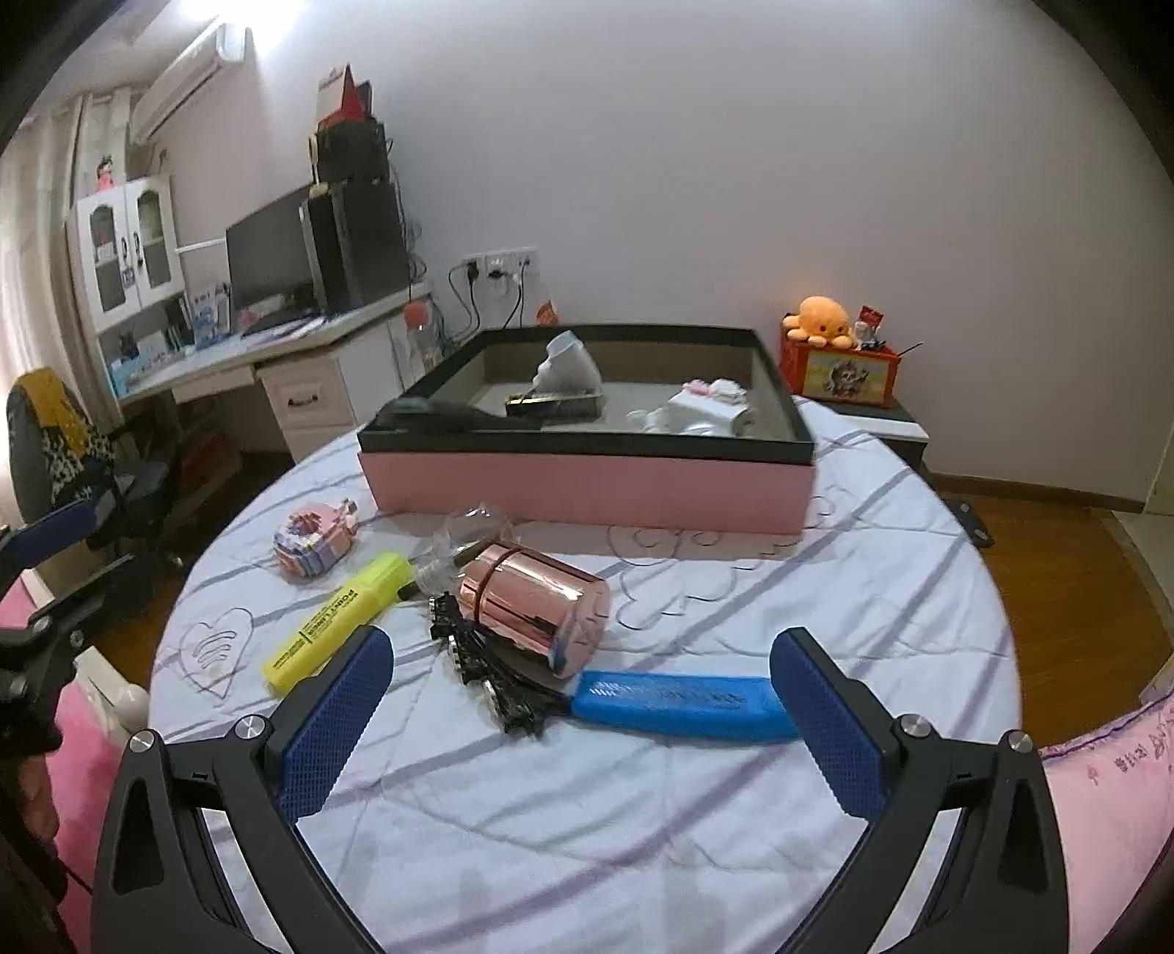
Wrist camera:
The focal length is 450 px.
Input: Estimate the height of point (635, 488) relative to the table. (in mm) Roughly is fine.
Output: 24 millimeters
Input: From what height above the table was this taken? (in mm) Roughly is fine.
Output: 164 millimeters
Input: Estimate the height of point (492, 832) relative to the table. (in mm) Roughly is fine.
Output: 0 millimeters
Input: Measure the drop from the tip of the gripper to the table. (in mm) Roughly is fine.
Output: 58 millimeters
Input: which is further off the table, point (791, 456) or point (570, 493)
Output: point (791, 456)
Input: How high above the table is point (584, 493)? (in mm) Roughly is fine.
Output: 19 millimeters
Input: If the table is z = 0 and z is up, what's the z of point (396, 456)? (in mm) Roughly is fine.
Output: 40 millimeters
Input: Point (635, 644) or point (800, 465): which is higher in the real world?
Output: point (800, 465)
